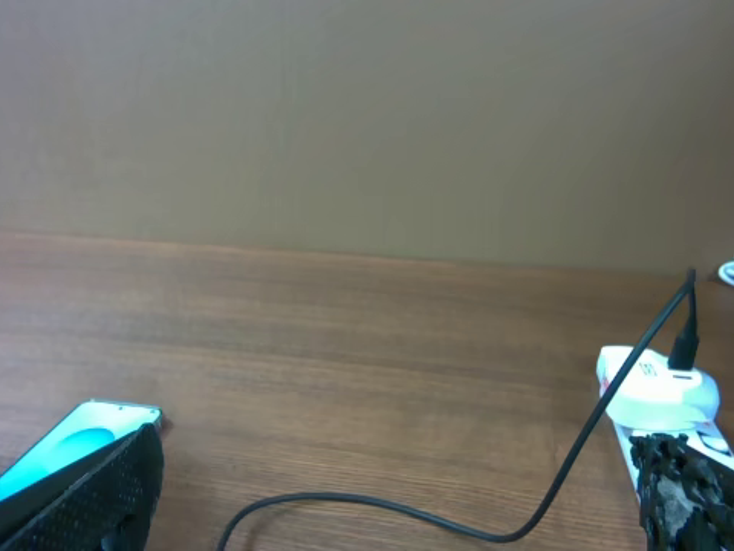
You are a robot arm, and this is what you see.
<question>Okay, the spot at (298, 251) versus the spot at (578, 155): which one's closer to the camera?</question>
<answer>the spot at (578, 155)</answer>
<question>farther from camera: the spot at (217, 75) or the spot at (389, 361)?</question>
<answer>the spot at (217, 75)</answer>
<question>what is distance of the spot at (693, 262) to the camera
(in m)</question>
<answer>0.586 m</answer>
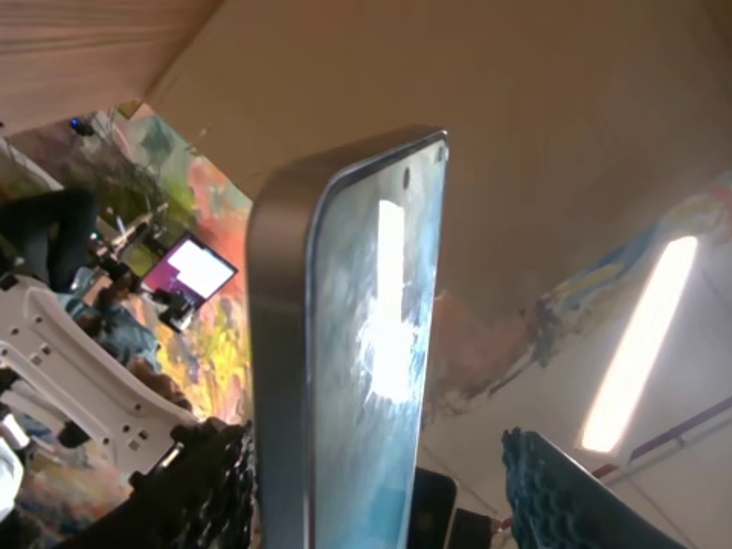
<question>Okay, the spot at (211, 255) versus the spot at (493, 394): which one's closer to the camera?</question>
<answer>the spot at (211, 255)</answer>
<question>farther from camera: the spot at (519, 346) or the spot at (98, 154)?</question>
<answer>the spot at (519, 346)</answer>
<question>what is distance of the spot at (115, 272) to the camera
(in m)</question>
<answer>1.937 m</answer>
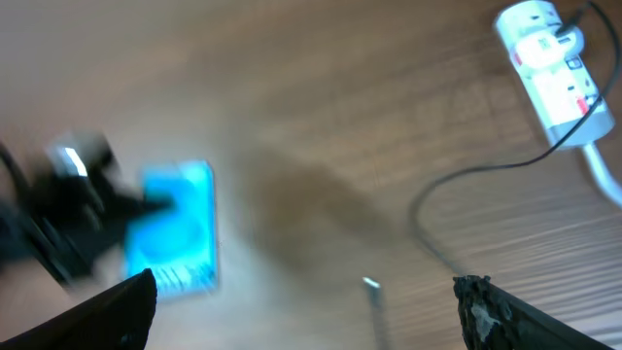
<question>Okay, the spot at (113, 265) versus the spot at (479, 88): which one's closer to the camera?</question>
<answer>the spot at (479, 88)</answer>
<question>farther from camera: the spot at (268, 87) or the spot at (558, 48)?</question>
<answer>the spot at (268, 87)</answer>
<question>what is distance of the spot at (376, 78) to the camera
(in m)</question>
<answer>0.491 m</answer>
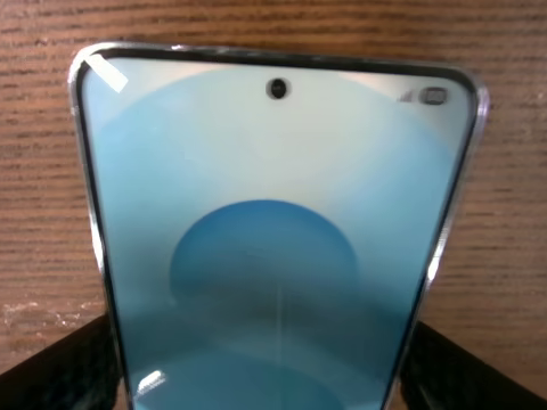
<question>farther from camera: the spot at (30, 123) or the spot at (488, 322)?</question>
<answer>the spot at (488, 322)</answer>
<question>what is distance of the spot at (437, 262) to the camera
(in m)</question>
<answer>0.087 m</answer>
